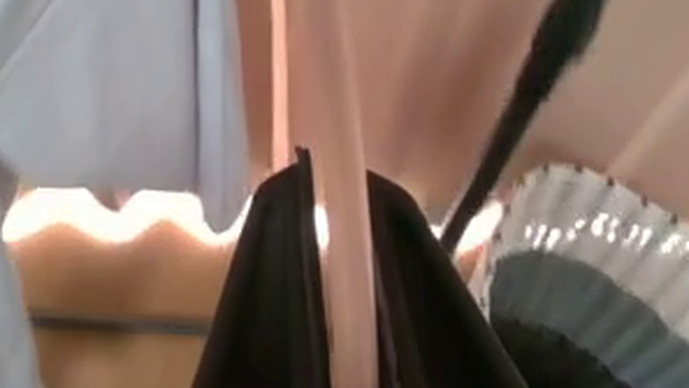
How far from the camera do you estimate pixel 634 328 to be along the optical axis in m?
0.94

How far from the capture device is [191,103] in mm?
700

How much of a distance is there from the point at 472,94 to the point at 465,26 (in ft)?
0.41

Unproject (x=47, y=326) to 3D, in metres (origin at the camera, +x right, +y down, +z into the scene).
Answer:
(-0.437, 0.196, 1.071)

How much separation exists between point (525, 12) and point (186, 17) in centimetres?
41.4

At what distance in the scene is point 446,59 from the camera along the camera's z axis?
0.93 m

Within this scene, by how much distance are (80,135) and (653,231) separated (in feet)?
1.99

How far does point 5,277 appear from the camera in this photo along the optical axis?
598 millimetres

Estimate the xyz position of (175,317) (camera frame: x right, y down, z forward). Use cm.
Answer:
(-25.4, 18.6, 110.8)

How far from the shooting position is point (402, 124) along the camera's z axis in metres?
1.04

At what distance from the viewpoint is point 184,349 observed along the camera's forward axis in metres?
1.09

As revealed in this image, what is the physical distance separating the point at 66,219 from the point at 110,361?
0.794ft

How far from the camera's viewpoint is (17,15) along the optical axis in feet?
1.53

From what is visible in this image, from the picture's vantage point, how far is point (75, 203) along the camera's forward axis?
1165mm

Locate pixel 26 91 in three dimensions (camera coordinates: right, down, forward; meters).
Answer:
(-0.223, -0.072, 0.514)

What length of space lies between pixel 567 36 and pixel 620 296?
539mm

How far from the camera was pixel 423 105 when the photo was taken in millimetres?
1003
